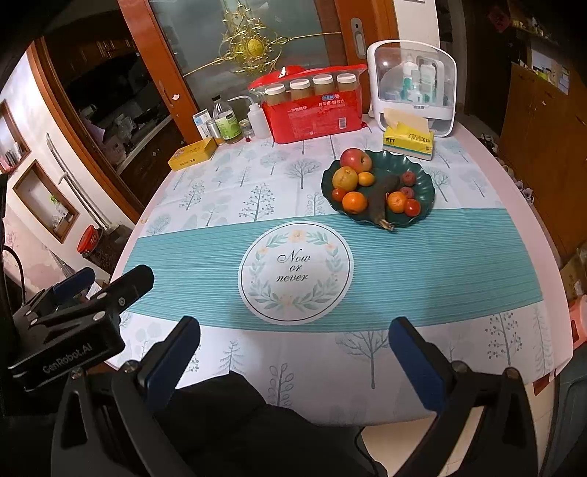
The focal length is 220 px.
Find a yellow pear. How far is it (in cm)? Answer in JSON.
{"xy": [345, 177], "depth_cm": 41.5}
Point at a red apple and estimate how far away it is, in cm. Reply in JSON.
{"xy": [354, 159], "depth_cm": 43.2}
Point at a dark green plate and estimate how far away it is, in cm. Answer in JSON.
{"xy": [425, 183], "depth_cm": 40.1}
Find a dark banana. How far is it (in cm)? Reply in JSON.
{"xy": [379, 199], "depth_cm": 38.3}
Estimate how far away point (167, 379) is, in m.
0.07
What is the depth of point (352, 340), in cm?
29.5
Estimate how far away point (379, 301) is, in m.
0.32
